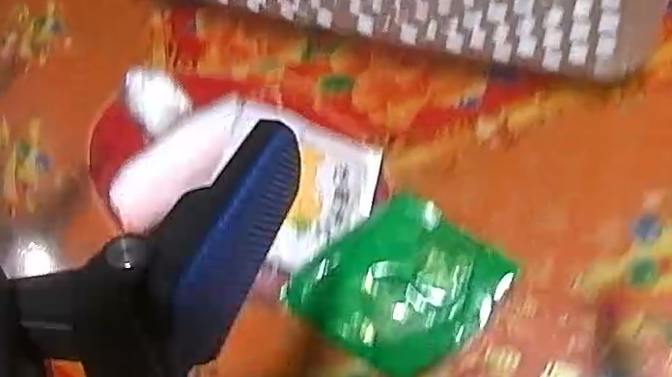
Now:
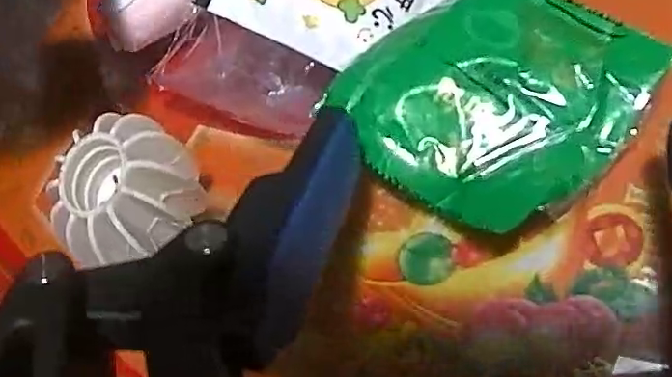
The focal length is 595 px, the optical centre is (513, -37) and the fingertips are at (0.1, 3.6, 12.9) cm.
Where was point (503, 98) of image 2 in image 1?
[402, 296]
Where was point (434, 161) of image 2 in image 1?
[357, 334]
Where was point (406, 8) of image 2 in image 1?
[339, 222]
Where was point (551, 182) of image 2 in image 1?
[433, 351]
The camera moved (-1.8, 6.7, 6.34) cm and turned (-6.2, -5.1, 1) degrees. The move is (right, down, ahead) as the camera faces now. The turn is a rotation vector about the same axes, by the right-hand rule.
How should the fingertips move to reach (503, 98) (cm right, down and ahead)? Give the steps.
Match in image 1: (402, 296)
Lens distortion: too large to triangulate
Depth by eye ≈ 13.6 cm
Right of the camera = (x − centre x) × depth / focal length = (503 − 513) × 13.6 / 595 = -0.2 cm
Down from the camera = (y − centre y) × depth / focal length = (98 − (-37)) × 13.6 / 595 = 3.1 cm
From the fingertips = (right, down, depth) − fingertips = (-0.2, 3.1, 13.6) − (0.1, 3.6, 12.9) = (-0.3, -0.5, 0.7) cm
If I closed now, would that point be between the fingertips? maybe
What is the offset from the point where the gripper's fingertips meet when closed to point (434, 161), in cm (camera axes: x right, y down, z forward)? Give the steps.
Match in image 1: (357, 334)
Lens distortion: too large to triangulate
Depth by eye ≈ 12.8 cm
Right of the camera ≈ -1.8 cm
Down from the camera ≈ 4.5 cm
From the fingertips = (right, down, depth) − fingertips = (-1.8, 4.5, 12.8) − (0.1, 3.6, 12.9) = (-1.9, 0.9, -0.1) cm
If I closed now, would that point be between the fingertips? yes
